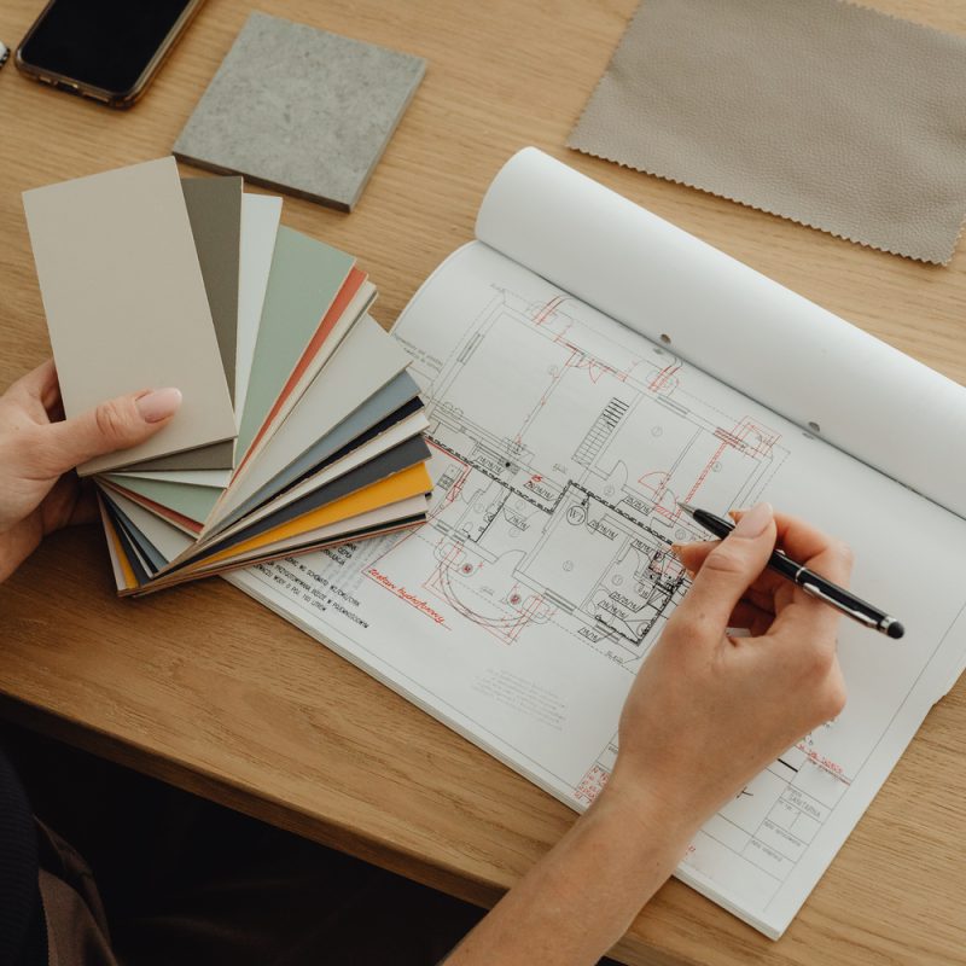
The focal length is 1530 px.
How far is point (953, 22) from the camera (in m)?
0.954
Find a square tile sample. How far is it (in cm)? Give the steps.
Location: (300, 110)
Edge pixels: (181, 132), (418, 86)
Span in pixels = √((418 − 181)² + (132 − 86)²) = 241 px
Real span ≈ 15.1 cm
Distance from the camera = focal length × real span ÷ span in pixels = 1530 × 15.1 ÷ 241 = 95.9 cm
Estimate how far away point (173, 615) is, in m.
0.840
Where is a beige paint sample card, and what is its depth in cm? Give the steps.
Location: (129, 302)
Edge pixels: (91, 176), (175, 452)
Span in pixels = √((175 − 91)² + (452 − 176)²) = 288 px
Real span ≈ 15.8 cm
Distance from the camera = focal length × real span ÷ span in pixels = 1530 × 15.8 ÷ 288 = 83.9 cm
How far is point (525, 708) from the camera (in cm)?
80.7
